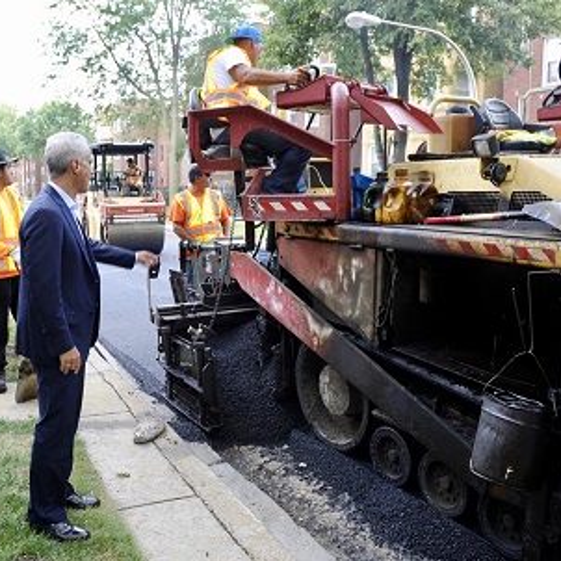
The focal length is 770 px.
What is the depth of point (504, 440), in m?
2.844
